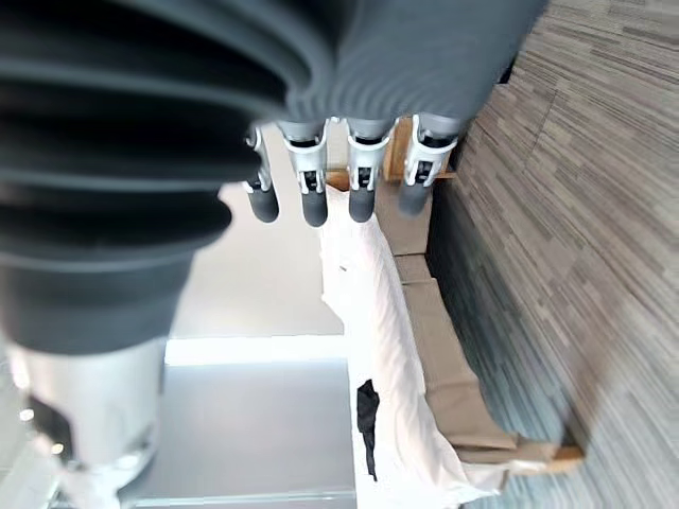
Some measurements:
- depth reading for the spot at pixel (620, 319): 76 cm
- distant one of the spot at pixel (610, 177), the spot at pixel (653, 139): the spot at pixel (610, 177)
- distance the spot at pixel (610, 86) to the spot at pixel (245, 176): 107 cm
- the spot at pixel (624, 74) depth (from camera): 74 cm
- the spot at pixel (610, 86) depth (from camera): 78 cm
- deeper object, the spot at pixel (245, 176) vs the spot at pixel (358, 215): the spot at pixel (358, 215)
